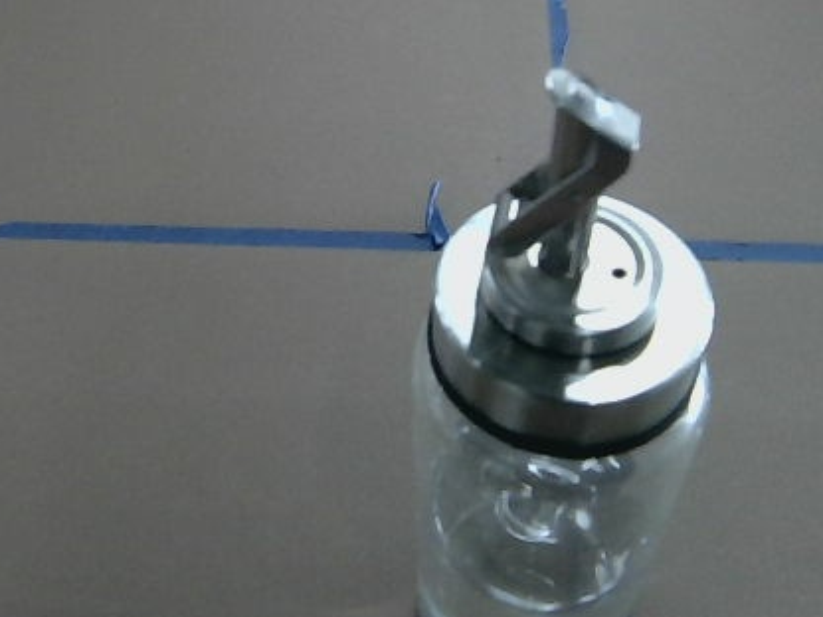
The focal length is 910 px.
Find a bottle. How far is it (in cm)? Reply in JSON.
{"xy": [560, 376], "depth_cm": 15.6}
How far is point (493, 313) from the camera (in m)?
0.163
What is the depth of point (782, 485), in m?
0.314
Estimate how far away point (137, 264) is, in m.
0.395
